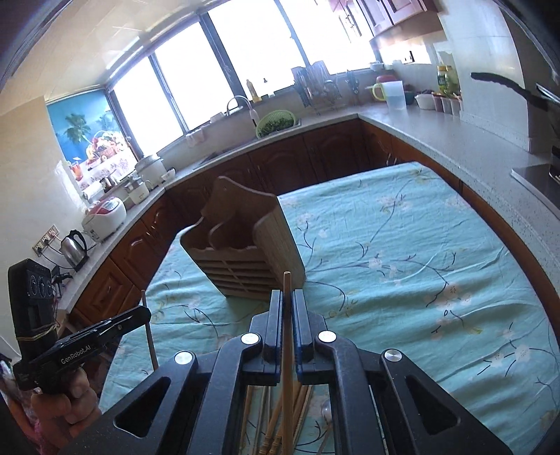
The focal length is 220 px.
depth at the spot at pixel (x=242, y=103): 59.0 inches.
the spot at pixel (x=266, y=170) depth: 50.7 inches.
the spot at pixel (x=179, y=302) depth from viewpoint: 15.5 inches.
